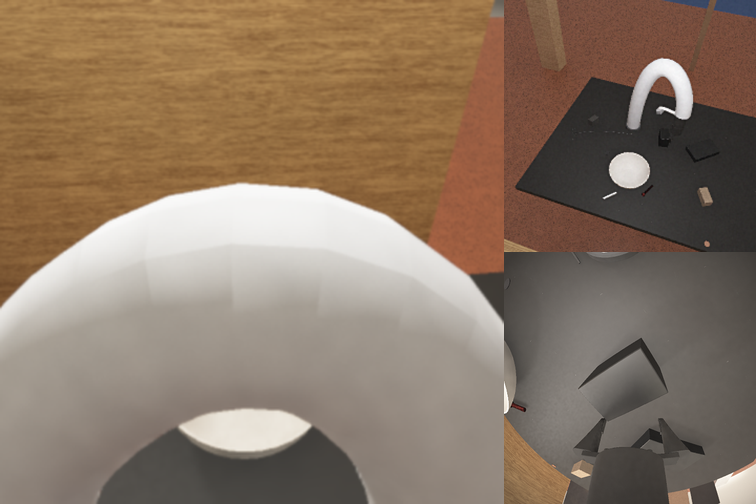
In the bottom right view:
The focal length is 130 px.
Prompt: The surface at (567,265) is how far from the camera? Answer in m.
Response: 0.126 m.

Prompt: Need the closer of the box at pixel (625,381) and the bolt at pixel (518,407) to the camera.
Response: the box

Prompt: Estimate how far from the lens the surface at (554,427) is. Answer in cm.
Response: Maybe 27.0 cm.

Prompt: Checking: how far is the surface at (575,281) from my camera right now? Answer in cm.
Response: 13.9 cm, roughly.

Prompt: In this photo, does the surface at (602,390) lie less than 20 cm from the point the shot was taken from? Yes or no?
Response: Yes

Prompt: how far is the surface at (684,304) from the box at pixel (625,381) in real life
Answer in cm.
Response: ~12.9 cm

